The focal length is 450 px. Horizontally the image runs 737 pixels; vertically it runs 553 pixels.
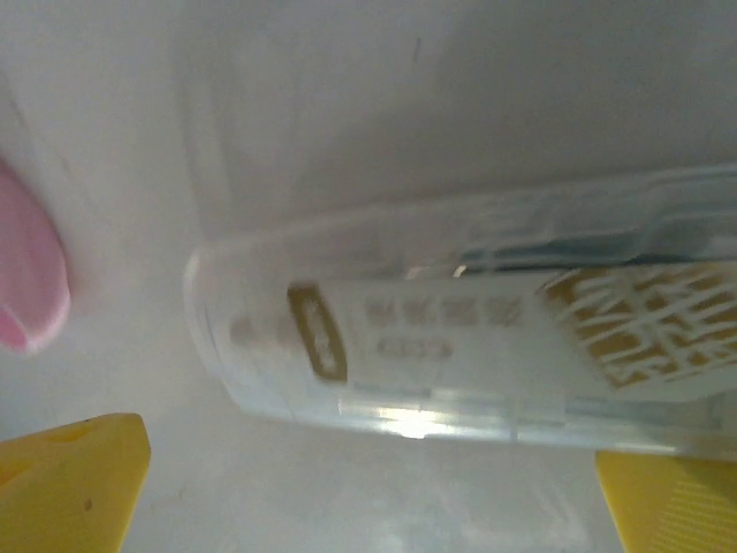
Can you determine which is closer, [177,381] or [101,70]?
[101,70]

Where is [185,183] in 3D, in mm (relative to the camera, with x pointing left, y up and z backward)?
(39, 20, -98)

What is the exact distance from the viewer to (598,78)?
6.3 cm

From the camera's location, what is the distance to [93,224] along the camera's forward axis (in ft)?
0.377

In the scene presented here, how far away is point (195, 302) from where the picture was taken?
11.4 centimetres

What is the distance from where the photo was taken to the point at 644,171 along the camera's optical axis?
66 millimetres

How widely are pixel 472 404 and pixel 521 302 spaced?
0.89 inches

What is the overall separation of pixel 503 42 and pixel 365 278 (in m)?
0.043

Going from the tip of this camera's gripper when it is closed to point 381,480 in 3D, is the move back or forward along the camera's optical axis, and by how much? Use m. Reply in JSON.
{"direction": "forward", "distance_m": 0.031}

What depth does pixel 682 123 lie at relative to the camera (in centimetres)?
6.2

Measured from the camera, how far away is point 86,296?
131 millimetres

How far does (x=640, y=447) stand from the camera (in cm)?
7.4

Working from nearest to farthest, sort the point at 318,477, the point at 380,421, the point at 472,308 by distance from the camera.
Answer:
the point at 472,308, the point at 380,421, the point at 318,477

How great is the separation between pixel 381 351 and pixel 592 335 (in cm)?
3.4

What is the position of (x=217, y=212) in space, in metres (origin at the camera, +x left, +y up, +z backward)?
(0.033, 0.014, -0.099)

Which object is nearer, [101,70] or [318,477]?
[101,70]

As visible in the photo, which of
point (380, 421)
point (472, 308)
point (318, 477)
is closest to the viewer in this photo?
point (472, 308)

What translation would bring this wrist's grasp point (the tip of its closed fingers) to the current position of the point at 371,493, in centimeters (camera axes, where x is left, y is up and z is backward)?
(0.0, -2.9, -3.6)

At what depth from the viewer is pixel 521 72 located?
0.066 meters

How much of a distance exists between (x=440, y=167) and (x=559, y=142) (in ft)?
0.062

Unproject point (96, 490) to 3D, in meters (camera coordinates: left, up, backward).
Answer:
(0.048, -0.038, -0.079)

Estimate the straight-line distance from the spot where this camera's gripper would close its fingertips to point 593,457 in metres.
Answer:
0.047

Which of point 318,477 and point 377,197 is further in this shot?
point 318,477

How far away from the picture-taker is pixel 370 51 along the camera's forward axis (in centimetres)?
7.2

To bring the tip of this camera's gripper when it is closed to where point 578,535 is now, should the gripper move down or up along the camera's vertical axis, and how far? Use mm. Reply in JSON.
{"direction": "down", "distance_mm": 29}

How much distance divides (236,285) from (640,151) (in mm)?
81

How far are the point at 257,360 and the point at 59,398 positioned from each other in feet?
0.385
